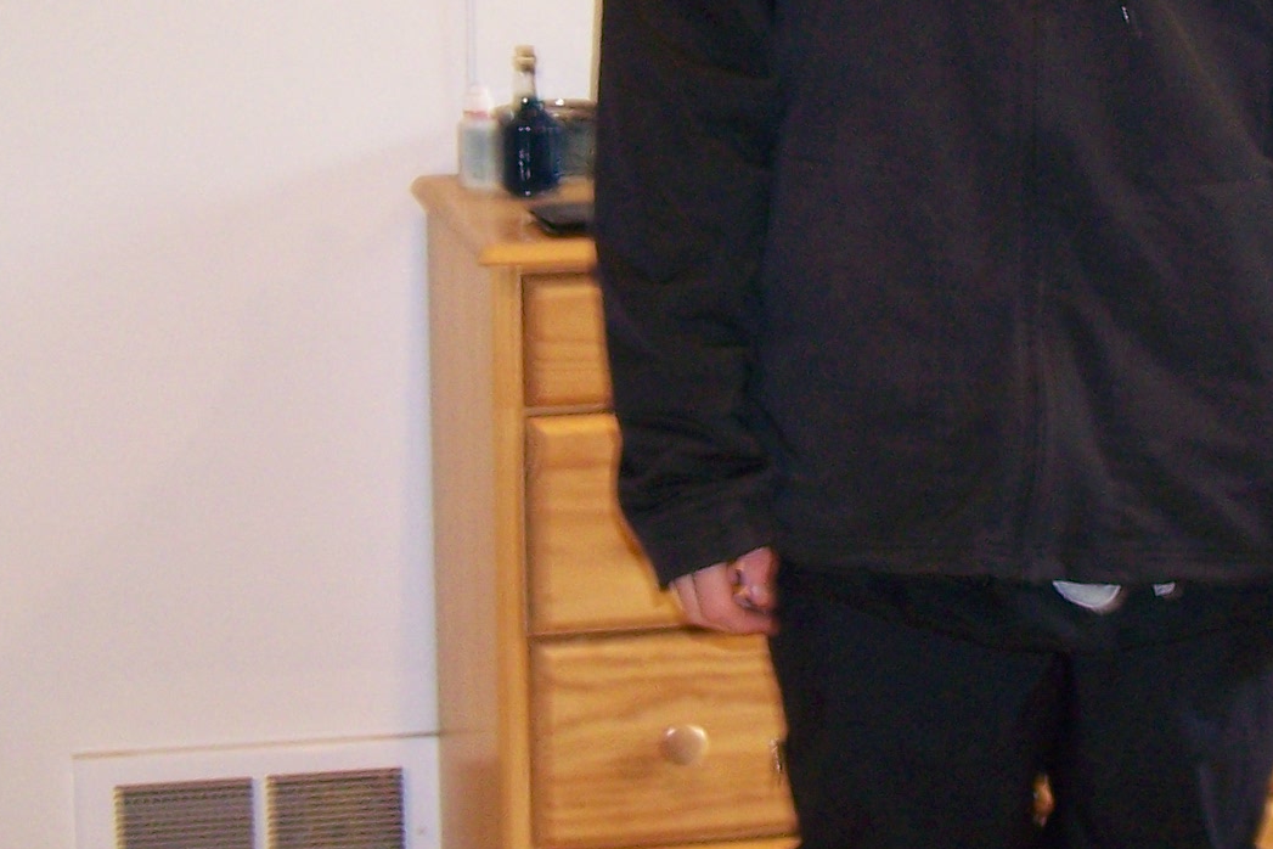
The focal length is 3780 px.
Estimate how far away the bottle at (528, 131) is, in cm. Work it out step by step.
Edges: (530, 46), (530, 196)
Actual size ≈ 14.3 cm
Size in pixels = 196 − 46 = 150 px
Depth = focal length × actual size / size in pixels = 3780 × 14.3 / 150 = 360.4 cm
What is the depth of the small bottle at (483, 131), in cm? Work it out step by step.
Edges: (477, 84), (483, 191)
Actual size ≈ 10.3 cm
Size in pixels = √((483 − 477)² + (191 − 84)²) = 107 px
Depth = focal length × actual size / size in pixels = 3780 × 10.3 / 107 = 363.9 cm
